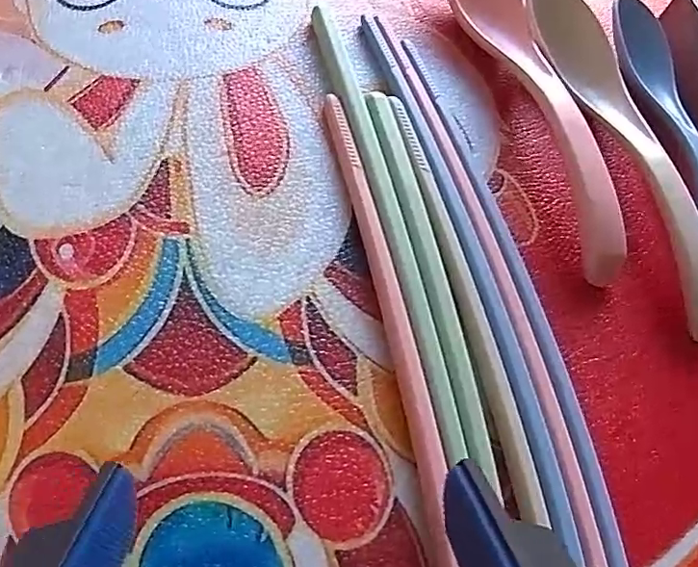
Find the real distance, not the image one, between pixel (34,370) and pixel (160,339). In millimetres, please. Estimated: 32 mm.
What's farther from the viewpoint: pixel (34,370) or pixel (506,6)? I think pixel (506,6).
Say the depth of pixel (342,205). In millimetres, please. Depth: 165 mm.
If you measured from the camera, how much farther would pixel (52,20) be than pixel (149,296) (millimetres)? 29 mm.
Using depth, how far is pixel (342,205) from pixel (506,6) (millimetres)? About 117 mm.
